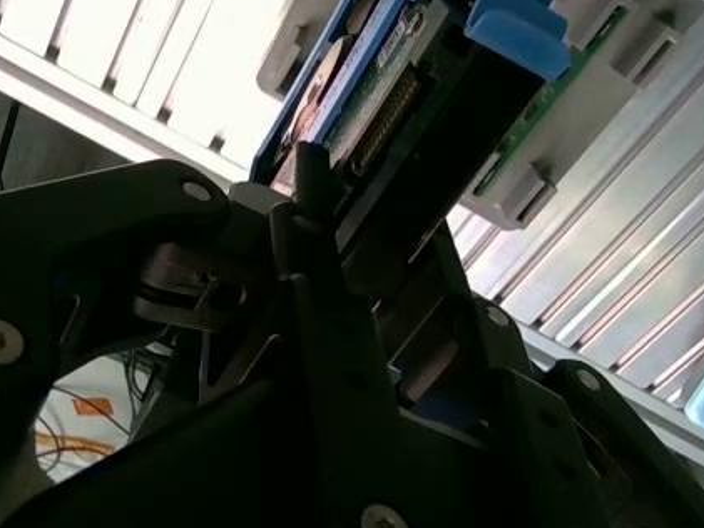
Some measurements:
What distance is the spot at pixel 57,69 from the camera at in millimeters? 419
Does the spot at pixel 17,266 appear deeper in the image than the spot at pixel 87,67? no
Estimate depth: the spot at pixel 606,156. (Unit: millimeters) 447
